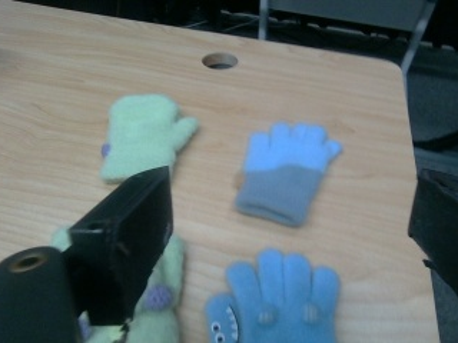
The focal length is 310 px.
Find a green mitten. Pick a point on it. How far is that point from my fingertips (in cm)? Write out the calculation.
Where the fingertips would meet: pixel (284, 189), depth ≈ 11.2 cm
Green mitten: pixel (149, 133), depth ≈ 28.7 cm
Ahead = object depth - fingertip depth = 28.7 - 11.2 = 17.5 cm
Right of the fingertips ≈ -11.1 cm
Down from the fingertips ≈ -4.1 cm
Total distance = √(ahead² + right² + down²) = √(17.5² + (-11.1)² + (-4.1)²) = 21.1 cm
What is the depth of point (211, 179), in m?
0.28
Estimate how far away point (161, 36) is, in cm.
47.8
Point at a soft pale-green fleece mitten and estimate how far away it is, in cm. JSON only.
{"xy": [153, 325], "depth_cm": 18.0}
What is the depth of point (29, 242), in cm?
22.7
